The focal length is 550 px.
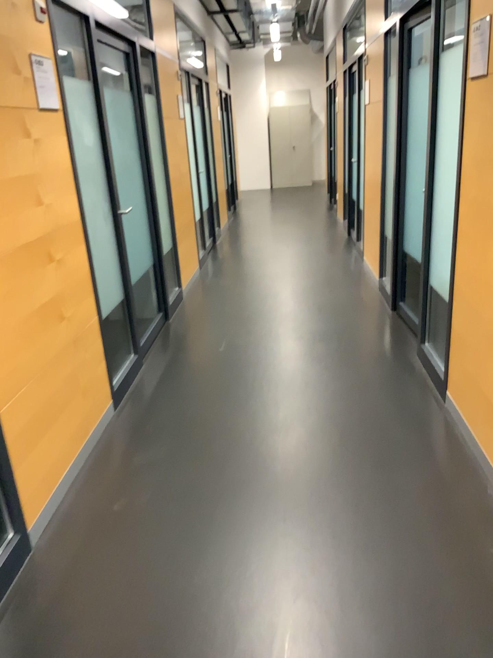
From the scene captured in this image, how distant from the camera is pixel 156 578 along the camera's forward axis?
6.17 feet

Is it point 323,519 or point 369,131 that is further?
point 369,131

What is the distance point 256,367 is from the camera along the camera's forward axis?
3.52 metres

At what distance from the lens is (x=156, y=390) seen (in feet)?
10.8

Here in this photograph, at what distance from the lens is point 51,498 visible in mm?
2309

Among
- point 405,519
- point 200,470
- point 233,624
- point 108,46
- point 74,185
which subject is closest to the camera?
point 233,624

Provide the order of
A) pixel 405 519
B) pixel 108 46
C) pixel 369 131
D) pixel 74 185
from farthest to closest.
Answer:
1. pixel 369 131
2. pixel 108 46
3. pixel 74 185
4. pixel 405 519

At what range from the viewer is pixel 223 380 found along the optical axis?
3.38 meters

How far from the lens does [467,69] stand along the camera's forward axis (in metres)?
2.23

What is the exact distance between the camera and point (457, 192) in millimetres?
2439

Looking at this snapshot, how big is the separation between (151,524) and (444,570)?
108 centimetres

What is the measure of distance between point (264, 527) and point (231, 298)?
9.93 feet

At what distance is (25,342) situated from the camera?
2.08 m

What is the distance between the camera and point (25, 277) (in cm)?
211

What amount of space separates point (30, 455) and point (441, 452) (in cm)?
176

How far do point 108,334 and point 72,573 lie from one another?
4.55 ft

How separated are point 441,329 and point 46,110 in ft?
6.90

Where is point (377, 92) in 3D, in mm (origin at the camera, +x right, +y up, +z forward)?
(1121, 1944, 4656)

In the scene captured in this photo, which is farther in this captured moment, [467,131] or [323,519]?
[467,131]

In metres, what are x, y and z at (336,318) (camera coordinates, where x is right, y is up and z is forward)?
(0.71, 0.02, 4.26)

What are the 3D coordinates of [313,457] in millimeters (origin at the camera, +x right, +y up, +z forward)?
(311, -622, 2516)

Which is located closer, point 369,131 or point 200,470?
point 200,470

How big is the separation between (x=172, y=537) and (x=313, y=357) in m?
1.80
